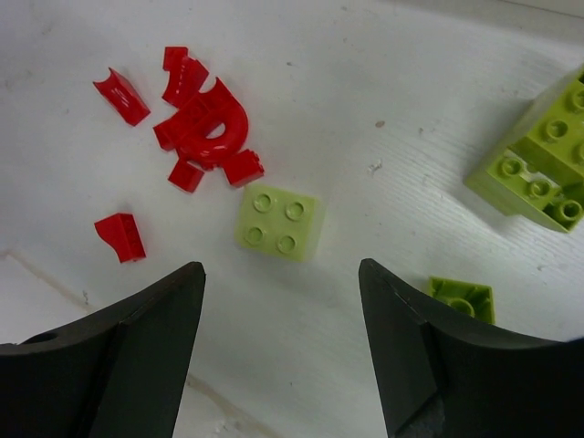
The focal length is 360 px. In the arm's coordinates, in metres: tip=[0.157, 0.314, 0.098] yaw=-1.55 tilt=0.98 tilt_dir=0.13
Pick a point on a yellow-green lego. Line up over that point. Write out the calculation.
Yellow-green lego: at (280, 221)
Going straight down, the gripper lands at: (306, 264)
Gap right in the image ≈ -0.005 m
Gap up in the image ≈ 0.021 m
Image right, in the arm's axes = (cos(yaw), sin(yaw)) = (cos(-1.55), sin(-1.55)) = (0.021, -1.000)
Image up, in the arm's axes = (-sin(yaw), cos(yaw)) = (1.000, 0.021)
Move = gap right · image right + gap up · image up = -0.005 · (0.021, -1.000) + 0.021 · (1.000, 0.021) = (0.021, 0.005) m
New position = tip + move = (0.157, 0.314) + (0.021, 0.005) = (0.178, 0.319) m
Distance to move = √(0.021² + 0.005²) = 0.022 m
Lined up before the move (within 0.02 m)? 0.022 ≥ 0.02, so no
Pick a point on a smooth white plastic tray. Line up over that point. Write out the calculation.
Smooth white plastic tray: at (444, 70)
Going straight down, the gripper lands at: (306, 264)
Gap right in the image ≈ 0.086 m
Gap up in the image ≈ 0.114 m
Image right, in the arm's axes = (cos(yaw), sin(yaw)) = (cos(-1.55), sin(-1.55)) = (0.021, -1.000)
Image up, in the arm's axes = (-sin(yaw), cos(yaw)) = (1.000, 0.021)
Move = gap right · image right + gap up · image up = 0.086 · (0.021, -1.000) + 0.114 · (1.000, 0.021) = (0.116, -0.084) m
New position = tip + move = (0.157, 0.314) + (0.116, -0.084) = (0.273, 0.230) m
Distance to move = √(0.116² + (-0.084)²) = 0.143 m
Lined up before the move (within 0.02 m)? 0.143 ≥ 0.02, so no
